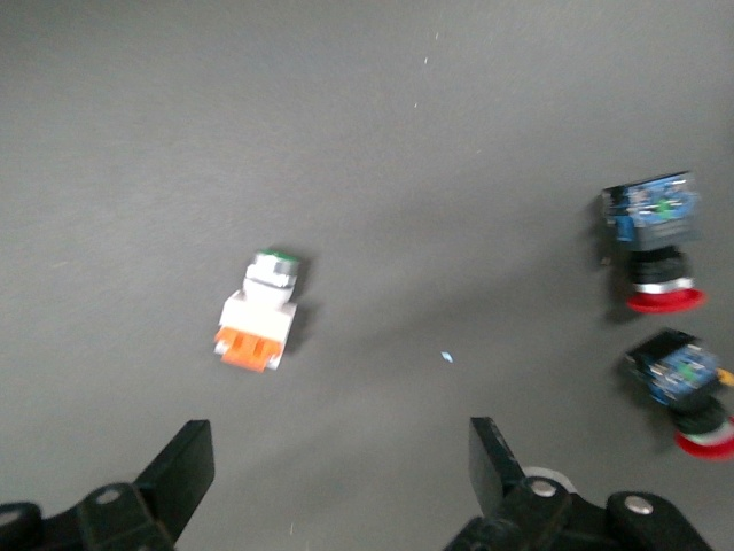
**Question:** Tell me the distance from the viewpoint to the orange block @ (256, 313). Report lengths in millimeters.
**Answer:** about 245 mm

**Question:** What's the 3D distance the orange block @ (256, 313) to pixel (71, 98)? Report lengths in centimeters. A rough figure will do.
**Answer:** about 16 cm

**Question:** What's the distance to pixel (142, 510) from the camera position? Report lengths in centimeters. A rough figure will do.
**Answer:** about 10 cm

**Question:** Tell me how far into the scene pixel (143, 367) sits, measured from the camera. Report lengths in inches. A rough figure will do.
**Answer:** about 11 in

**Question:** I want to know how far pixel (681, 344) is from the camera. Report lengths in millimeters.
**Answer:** about 267 mm

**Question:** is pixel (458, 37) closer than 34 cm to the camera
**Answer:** yes

